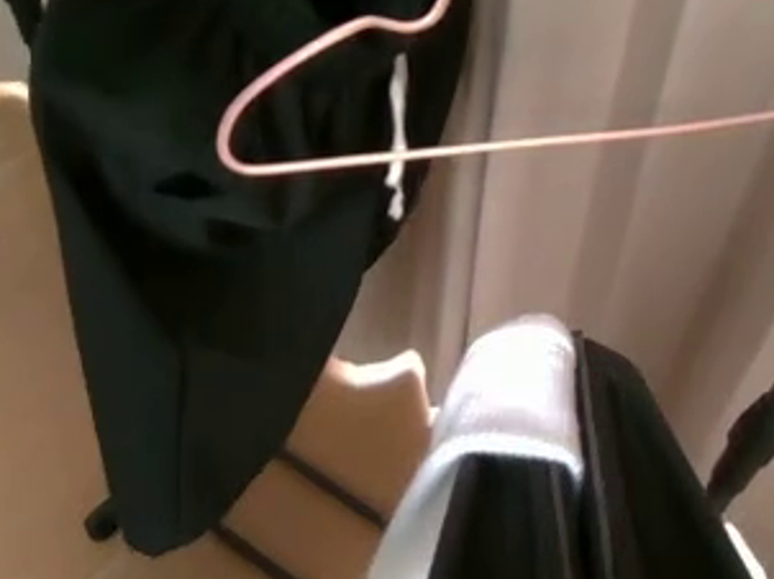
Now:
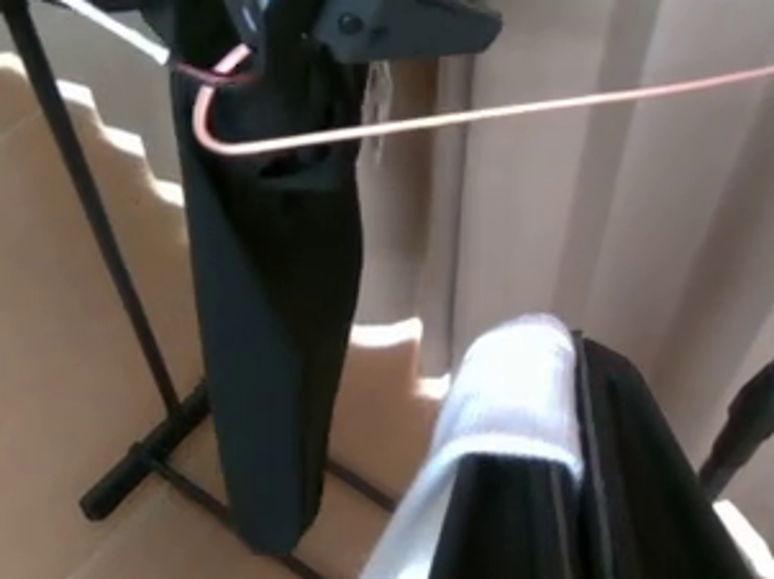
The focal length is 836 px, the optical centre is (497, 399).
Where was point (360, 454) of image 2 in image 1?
[362, 479]
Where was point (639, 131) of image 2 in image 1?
[644, 168]
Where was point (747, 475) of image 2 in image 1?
[745, 500]
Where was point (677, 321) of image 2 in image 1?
[678, 351]
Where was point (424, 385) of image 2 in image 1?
[426, 411]
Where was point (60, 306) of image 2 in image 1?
[68, 328]
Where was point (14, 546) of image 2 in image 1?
[17, 567]
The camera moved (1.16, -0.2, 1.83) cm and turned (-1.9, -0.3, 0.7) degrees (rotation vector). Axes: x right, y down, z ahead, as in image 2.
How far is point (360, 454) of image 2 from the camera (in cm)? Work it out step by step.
Match in image 1: (362, 479)
Lens distortion: small
Corrected for the turn = (362, 479) rotated by (1.9, 0.3, -0.7) degrees = (368, 453)
Parallax in x = 368 − 360 = 8 px, too small to triangulate
Depth by eye ≈ 141.0 cm
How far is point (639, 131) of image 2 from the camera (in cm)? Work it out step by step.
Match in image 1: (644, 168)
Lens distortion: small
Corrected for the turn = (644, 168) rotated by (1.9, 0.3, -0.7) degrees = (647, 136)
Parallax in x = 647 − 639 = 8 px, too small to triangulate
Depth by eye ≈ 90.3 cm
